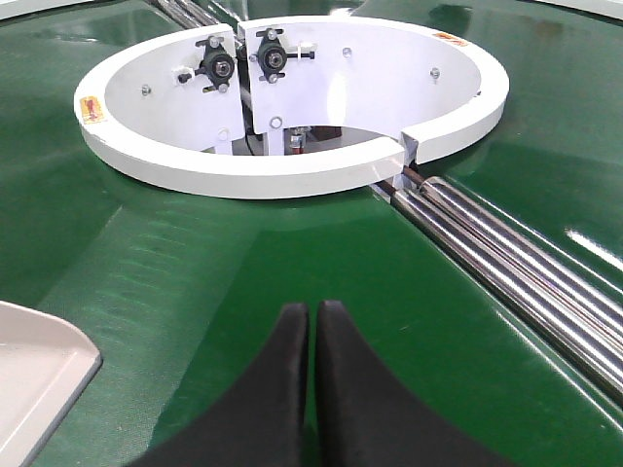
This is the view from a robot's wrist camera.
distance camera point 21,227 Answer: The photo places point 21,227 at a depth of 50.4 centimeters.
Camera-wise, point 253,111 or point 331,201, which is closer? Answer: Of point 253,111 and point 331,201, the one in front from the camera's view is point 331,201.
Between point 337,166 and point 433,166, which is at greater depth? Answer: Measured from the camera, the farther of point 337,166 and point 433,166 is point 433,166.
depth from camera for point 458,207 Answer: The depth of point 458,207 is 53.1 centimeters.
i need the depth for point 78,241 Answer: In this image, the depth of point 78,241 is roughly 48.4 centimeters.
